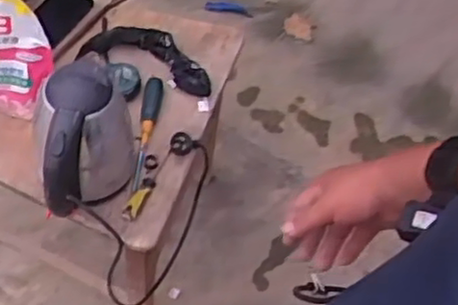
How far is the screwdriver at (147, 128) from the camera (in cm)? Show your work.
Opposite edges: (154, 76), (136, 189)
Real size parallel to the image plane ≈ 18.3 cm
Size in the image = √((154 - 136)² + (189 - 76)²) = 114 px
Focal length ≈ 700 px
Distance from the camera = focal length · real size / size in the image = 700 · 18.3 / 114 = 112.4 cm
